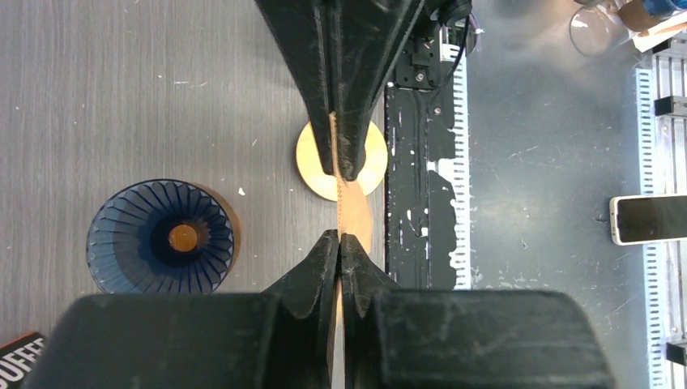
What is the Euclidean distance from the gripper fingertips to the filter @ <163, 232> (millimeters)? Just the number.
218
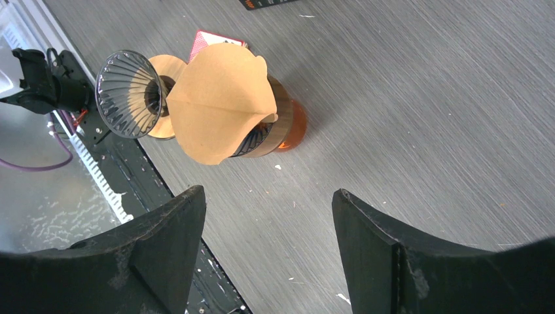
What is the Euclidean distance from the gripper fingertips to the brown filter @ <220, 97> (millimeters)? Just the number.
127
